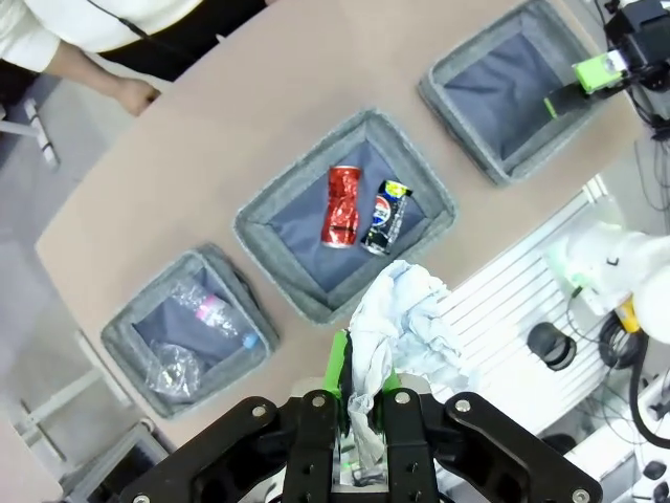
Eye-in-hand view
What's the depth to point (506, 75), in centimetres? 56.0 cm, roughly.
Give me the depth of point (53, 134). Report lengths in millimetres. It's 1523 mm away.
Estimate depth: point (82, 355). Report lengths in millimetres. 1674 mm or so.
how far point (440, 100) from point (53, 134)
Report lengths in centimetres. Roughly 198.3 cm in a straight line.
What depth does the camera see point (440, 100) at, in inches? 20.2 in, roughly.
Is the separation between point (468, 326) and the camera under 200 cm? yep
